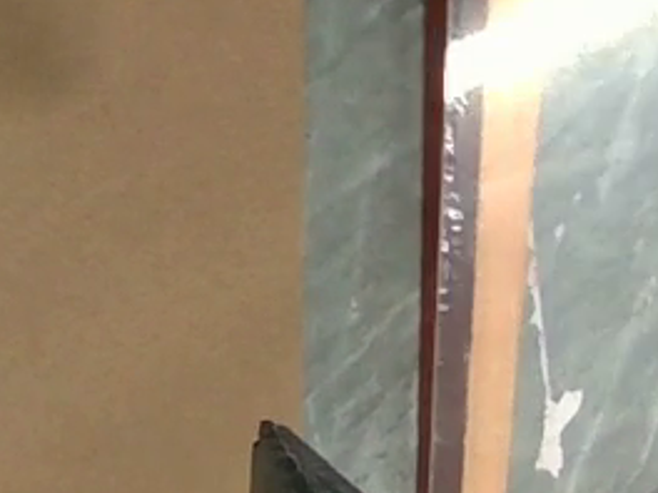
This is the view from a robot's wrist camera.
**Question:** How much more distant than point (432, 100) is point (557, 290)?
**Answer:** Looks like 0.056 m.

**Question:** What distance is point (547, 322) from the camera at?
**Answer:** That's 0.295 m.

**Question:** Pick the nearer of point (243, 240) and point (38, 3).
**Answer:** Point (38, 3) is nearer.

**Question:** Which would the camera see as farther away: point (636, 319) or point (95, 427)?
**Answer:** Point (636, 319) is more distant.

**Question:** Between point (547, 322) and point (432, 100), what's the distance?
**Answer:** I'd say 0.086 m.

